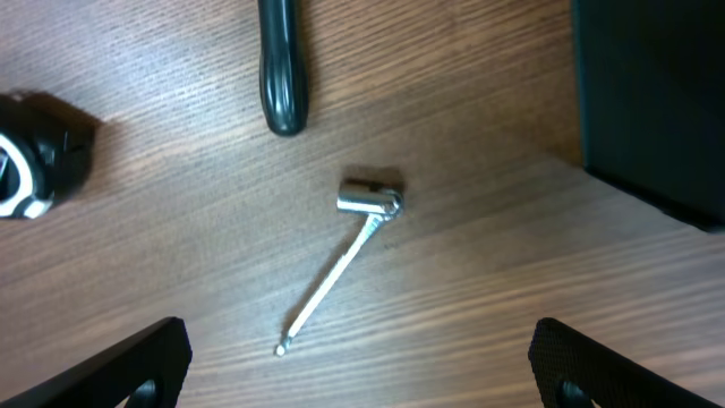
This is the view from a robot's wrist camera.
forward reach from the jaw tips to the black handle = 101 millimetres
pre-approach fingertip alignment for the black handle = left by 35 millimetres, up by 53 millimetres
